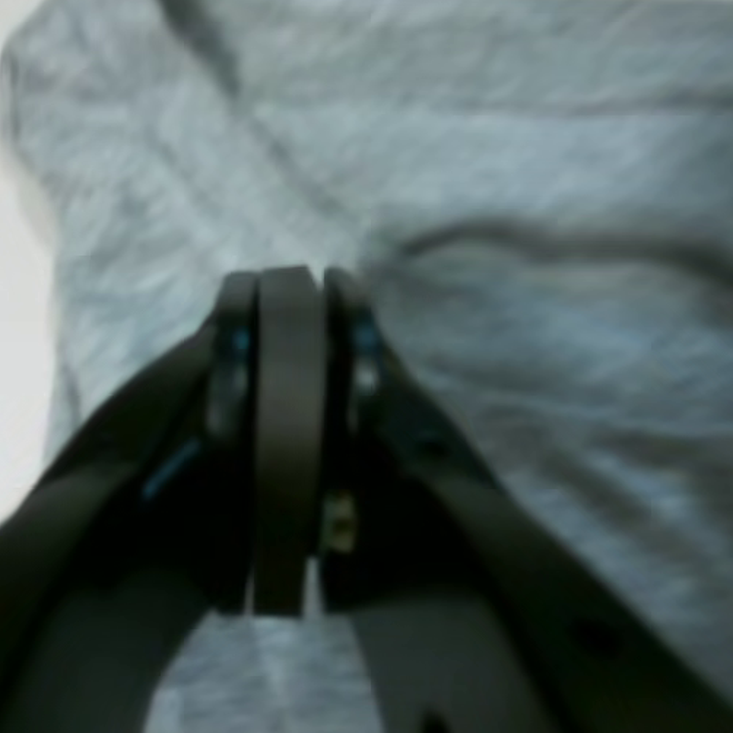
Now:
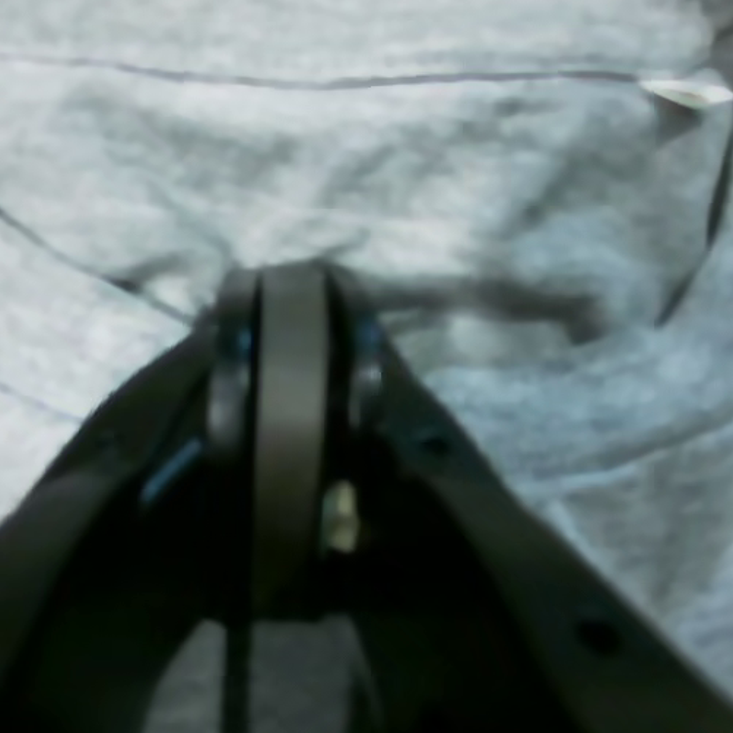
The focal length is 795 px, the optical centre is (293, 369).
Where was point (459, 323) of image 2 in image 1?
hidden
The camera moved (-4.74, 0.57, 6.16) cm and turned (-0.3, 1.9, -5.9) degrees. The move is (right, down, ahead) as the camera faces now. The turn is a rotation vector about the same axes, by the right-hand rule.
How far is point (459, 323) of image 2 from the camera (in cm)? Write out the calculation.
Match in image 1: hidden, so can't triangulate
Estimated depth ≈ 13.4 cm
